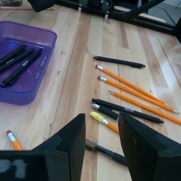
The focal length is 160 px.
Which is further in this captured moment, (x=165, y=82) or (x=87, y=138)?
(x=165, y=82)

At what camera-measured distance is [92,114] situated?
0.932ft

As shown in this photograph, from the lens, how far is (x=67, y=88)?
320mm

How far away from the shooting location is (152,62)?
0.478m

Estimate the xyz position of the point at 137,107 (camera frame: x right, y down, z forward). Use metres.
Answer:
(0.096, 0.035, 0.331)

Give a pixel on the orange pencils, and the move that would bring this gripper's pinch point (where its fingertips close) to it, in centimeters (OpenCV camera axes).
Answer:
(138, 95), offset (9.5, -0.9, 24.5)

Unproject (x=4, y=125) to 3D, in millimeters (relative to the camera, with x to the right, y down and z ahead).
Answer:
(-125, 51, 235)

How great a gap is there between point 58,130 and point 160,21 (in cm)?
68.9

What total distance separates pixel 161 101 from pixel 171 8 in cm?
414.8

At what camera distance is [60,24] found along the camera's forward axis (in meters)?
0.510

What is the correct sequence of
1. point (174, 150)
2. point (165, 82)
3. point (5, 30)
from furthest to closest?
point (165, 82), point (5, 30), point (174, 150)

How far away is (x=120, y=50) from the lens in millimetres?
485

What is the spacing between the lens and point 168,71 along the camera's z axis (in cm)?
46.4

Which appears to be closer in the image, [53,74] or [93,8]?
[53,74]

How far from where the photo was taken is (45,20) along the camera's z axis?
50.8 centimetres

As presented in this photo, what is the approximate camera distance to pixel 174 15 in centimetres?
337.4

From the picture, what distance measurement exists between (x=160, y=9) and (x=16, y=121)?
4035 millimetres

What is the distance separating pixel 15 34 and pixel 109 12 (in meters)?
0.394
